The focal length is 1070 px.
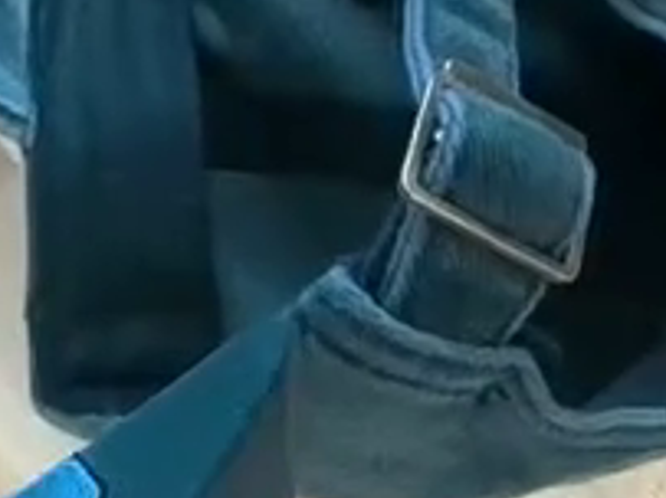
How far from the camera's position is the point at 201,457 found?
0.247 feet

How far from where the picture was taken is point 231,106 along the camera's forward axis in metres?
0.21

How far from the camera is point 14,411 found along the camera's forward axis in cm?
23.2

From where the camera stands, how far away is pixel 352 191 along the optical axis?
0.666 ft

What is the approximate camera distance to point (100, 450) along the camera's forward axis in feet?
0.25

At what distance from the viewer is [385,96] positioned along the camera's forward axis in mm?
200
